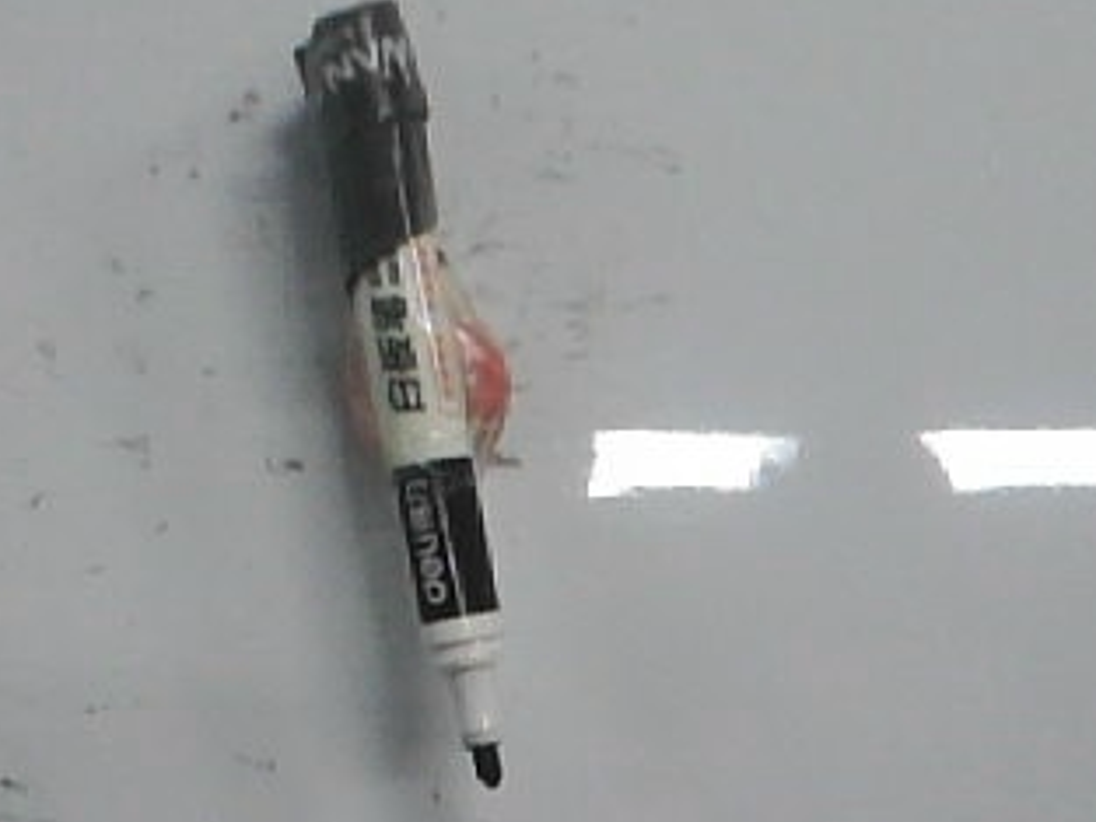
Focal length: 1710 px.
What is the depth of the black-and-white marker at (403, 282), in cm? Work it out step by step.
Physical span ≈ 13.0 cm
Edges: (347, 9), (500, 753)
Span in the image = sqrt((500 - 347)^2 + (753 - 9)^2) = 760 px
Depth = focal length * physical span / span in the image = 1710 * 13.0 / 760 = 29.2 cm
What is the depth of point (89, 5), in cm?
31.8
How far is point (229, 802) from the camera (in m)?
0.320
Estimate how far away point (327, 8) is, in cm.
31.7
